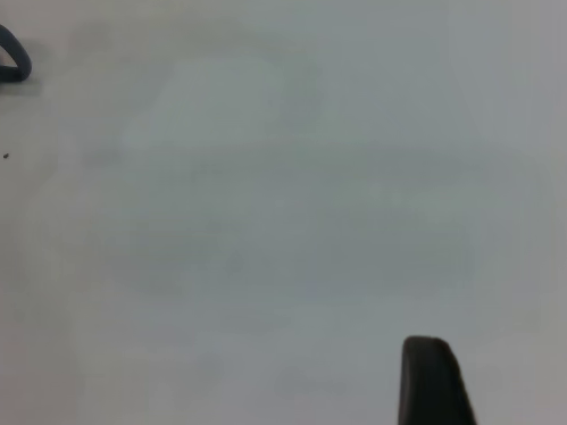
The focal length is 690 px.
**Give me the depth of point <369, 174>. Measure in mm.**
541 millimeters.

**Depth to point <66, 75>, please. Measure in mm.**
584 millimeters.

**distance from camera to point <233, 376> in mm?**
468 millimeters.

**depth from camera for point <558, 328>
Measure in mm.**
485 millimeters.

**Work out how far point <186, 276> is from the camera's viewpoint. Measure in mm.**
501 millimeters.

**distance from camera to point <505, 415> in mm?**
457 millimeters.

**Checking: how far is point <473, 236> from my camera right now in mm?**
517 millimeters.

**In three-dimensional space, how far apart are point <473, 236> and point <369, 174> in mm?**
91 millimeters.

